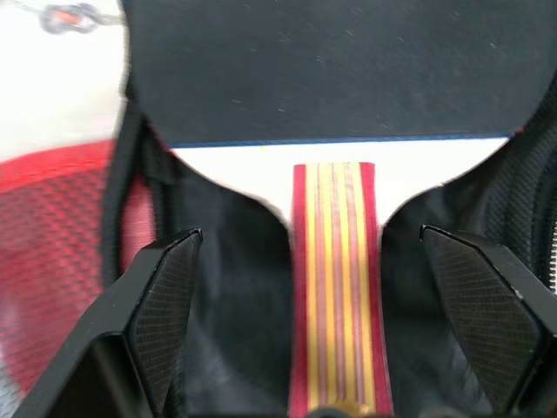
1. how about pixel (43, 234), is it farther than 8 centimeters from the camera
yes
2. Along the viewing direction, how far away is pixel (50, 35) in cm? Roughly is fine. Digits only.
17
3. Distance of pixel (50, 35) relative to pixel (440, 64) in cm? Roughly is fine. Digits only.
18
4. From where this photo was taken, how far away is pixel (525, 32) in cm? Roughly is fine. Digits only.
12
5. What distance is pixel (89, 280) from the camera at in cm? Roughly is fine. Digits only.
13
6. Compute the norm of the vector from pixel (426, 166) to pixel (416, 353). Answer in cm. Roughly is fine. Digits only.
6
7. how far away is pixel (89, 280) from pixel (43, 234)
Answer in cm. Roughly is fine. Digits only.
3
